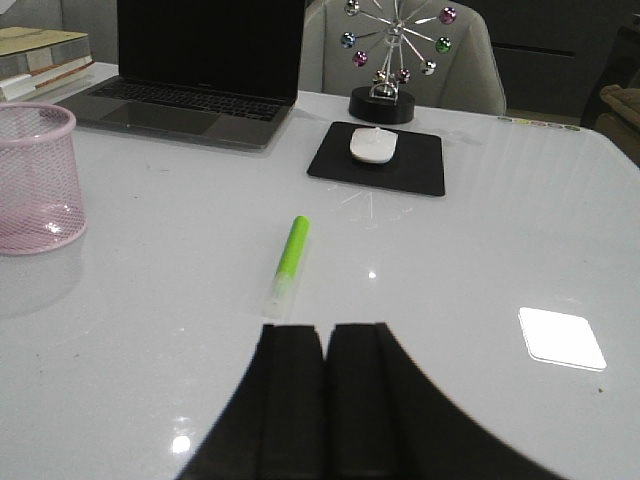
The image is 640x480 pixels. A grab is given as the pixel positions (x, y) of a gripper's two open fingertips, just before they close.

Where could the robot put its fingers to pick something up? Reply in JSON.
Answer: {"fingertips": [[272, 250], [314, 256]]}

